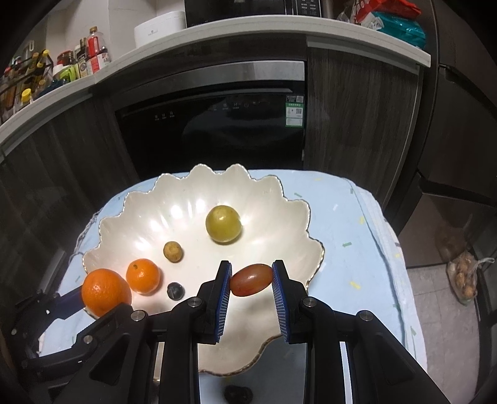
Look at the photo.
### Find the real distance, not the image one, between the bowl @ x=173, y=211 and the green round fruit @ x=223, y=225. In centimeters, please. Roughly is fine.
10 cm

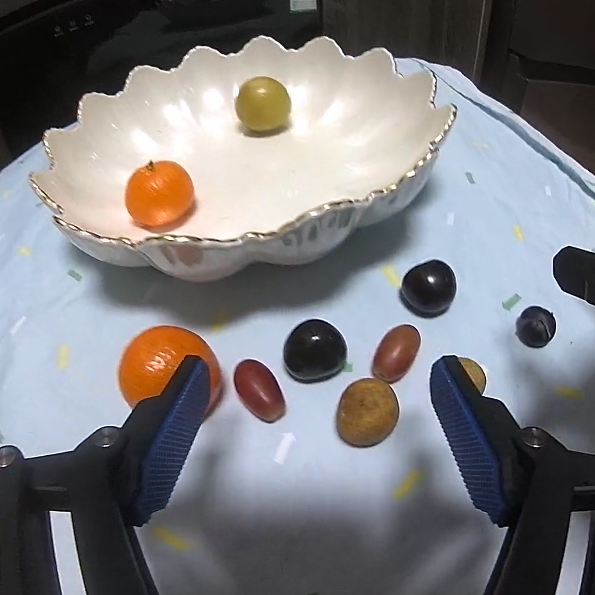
### Find the real distance, not the image one, between the white scalloped bowl @ x=284, y=198 and the brown fruit @ x=367, y=404. In centimeters, please. Roughly is fine.
15 cm

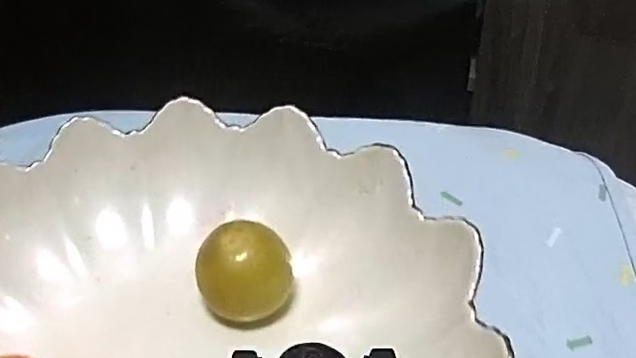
### Find the real distance, not the image one, between the white scalloped bowl @ x=61, y=259 and the yellow-green fruit @ x=242, y=263. In centimeters, please. Roughly is fine.
11 cm

